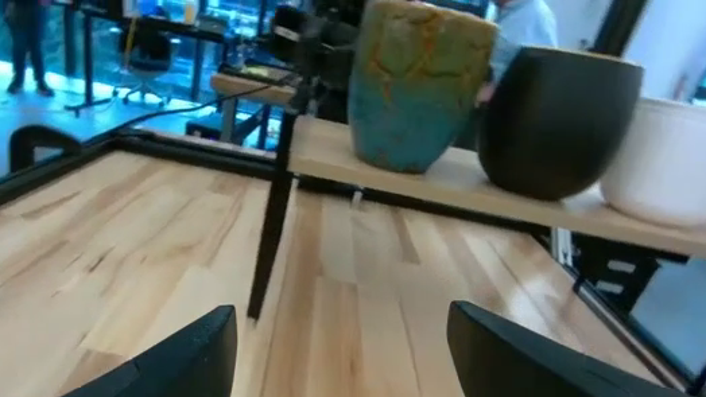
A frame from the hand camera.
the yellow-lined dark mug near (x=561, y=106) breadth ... 4.0 inches
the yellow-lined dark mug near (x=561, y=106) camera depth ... 12.6 inches
